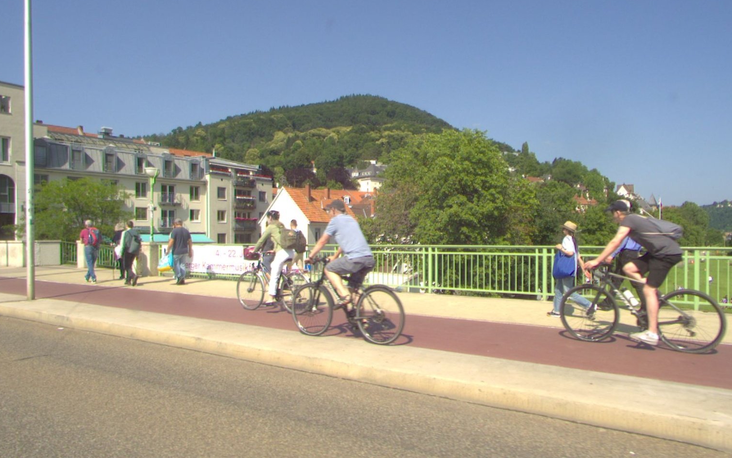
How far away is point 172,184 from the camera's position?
55.5 meters

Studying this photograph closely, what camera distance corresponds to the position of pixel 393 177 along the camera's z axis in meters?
34.2

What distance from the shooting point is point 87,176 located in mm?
43438

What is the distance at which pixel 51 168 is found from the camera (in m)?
46.2

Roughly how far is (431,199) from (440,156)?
3.35m

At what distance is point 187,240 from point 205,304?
172 inches

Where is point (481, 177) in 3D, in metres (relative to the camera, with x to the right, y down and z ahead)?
(7.65, -3.22, 31.01)

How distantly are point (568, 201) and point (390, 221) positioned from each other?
114 feet

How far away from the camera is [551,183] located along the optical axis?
6101 centimetres

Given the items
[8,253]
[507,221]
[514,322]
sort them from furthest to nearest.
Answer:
[507,221]
[8,253]
[514,322]

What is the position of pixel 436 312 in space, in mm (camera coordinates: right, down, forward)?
(1208, 1376, 8084)

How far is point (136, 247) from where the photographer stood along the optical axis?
12968mm

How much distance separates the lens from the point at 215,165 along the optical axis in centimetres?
6054

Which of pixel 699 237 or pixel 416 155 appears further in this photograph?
pixel 416 155

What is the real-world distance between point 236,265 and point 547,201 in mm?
47893

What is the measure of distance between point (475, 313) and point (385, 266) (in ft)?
9.22

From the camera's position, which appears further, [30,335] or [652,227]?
[30,335]

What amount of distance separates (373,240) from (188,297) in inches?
240

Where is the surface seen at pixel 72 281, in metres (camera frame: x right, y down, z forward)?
(-8.69, 1.49, 14.14)

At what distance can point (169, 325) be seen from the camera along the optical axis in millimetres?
7324

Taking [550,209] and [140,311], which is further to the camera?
[550,209]

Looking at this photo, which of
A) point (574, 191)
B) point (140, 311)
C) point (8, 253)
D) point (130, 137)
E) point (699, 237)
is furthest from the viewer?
point (130, 137)

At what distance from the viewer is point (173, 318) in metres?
7.91
